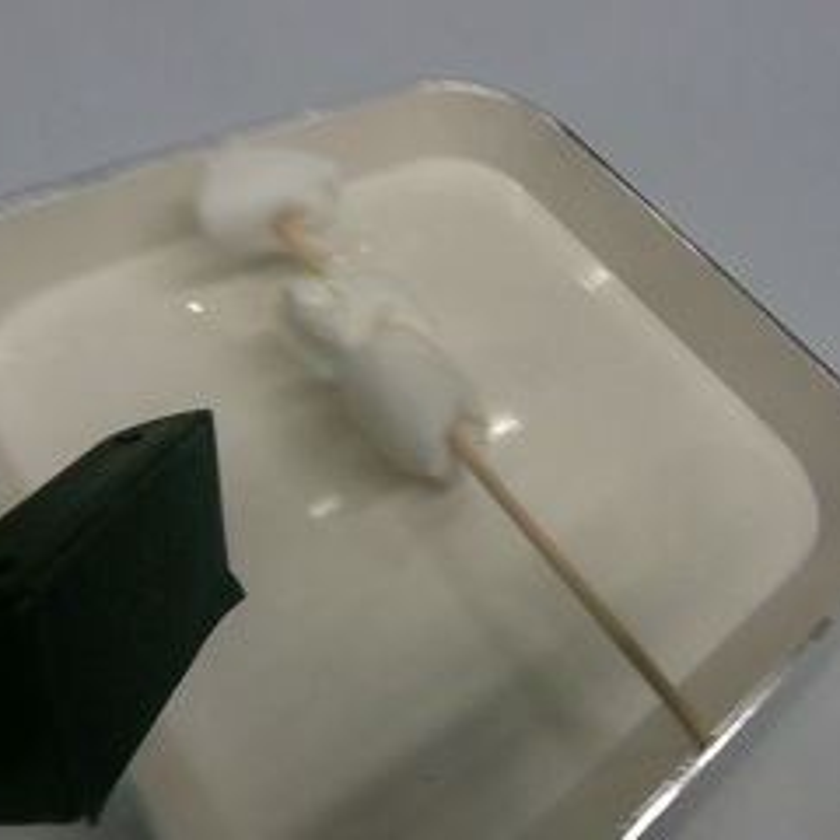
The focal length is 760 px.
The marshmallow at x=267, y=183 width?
0.03 meters
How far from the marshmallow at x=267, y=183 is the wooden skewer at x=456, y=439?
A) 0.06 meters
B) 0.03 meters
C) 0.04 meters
A)
